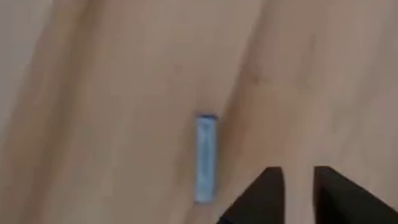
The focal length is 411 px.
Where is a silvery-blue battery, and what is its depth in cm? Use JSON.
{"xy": [206, 157], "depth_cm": 20.1}
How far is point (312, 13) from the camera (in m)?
0.213
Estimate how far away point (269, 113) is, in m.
0.211
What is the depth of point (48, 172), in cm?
19.0
